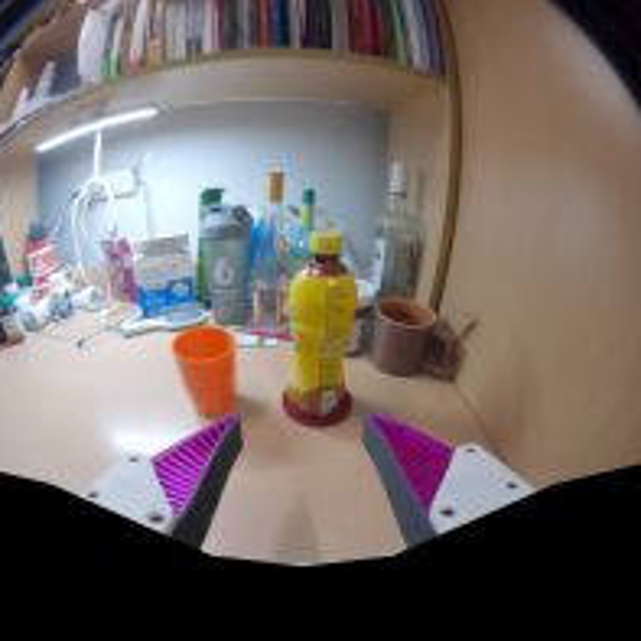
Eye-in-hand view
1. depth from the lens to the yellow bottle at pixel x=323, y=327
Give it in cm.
26.6 cm
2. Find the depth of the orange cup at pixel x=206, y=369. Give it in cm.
28.2 cm
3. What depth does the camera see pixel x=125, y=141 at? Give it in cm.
51.8 cm
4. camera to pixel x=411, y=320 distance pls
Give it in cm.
45.2 cm
